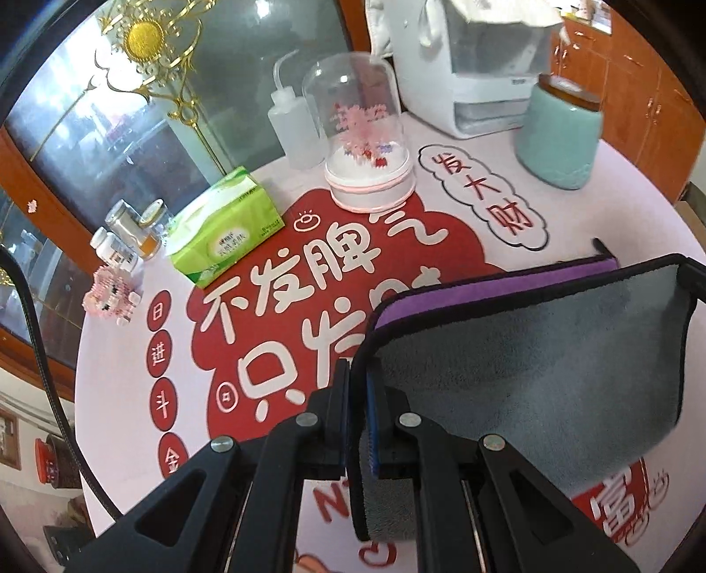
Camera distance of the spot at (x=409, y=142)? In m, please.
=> 0.356m.
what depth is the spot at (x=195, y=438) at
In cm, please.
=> 21.2cm.
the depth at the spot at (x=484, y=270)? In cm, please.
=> 23.2cm.
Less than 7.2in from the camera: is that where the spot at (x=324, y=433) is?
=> Yes.
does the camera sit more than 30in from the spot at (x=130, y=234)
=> No.
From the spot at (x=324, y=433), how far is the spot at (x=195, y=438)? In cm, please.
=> 22.1cm.
